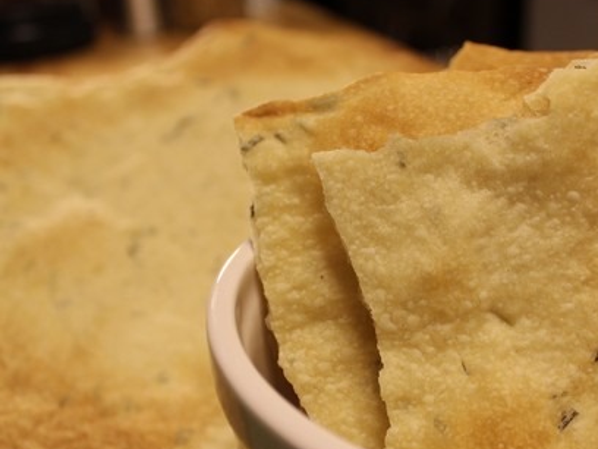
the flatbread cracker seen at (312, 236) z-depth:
238 millimeters.
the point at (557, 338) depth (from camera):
226 millimeters.
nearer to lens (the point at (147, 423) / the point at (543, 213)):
The point at (543, 213).
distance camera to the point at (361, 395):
230 millimeters.
